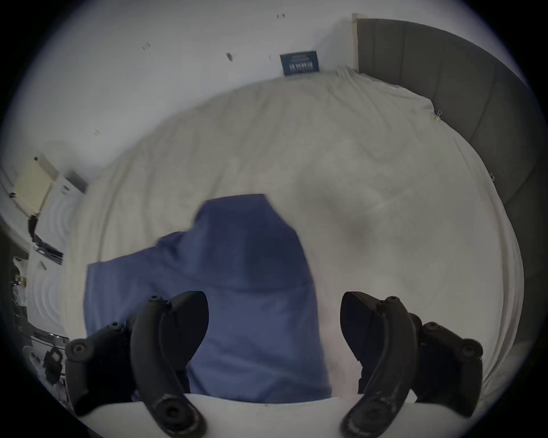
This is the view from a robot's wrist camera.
Okay, the spot at pixel x=228, y=226 versus the shirt at pixel x=247, y=265: which one's closer to the camera?

the shirt at pixel x=247, y=265

The spot at pixel x=255, y=145: how much farther than the spot at pixel x=294, y=212, in cm?

about 9.0 centimeters

I'd like to know which is nearer the camera: the spot at pixel x=361, y=175 or the spot at pixel x=390, y=257.

the spot at pixel x=390, y=257

Next: the spot at pixel x=188, y=252 or the spot at pixel x=173, y=106, which is closer to the camera?

the spot at pixel x=188, y=252

Distance, the shirt at pixel x=247, y=265 to the spot at pixel x=173, y=106, in cm?

about 93.0 centimeters

dist the spot at pixel x=361, y=175 to the spot at pixel x=188, y=252, in cm?

about 27.0 centimeters

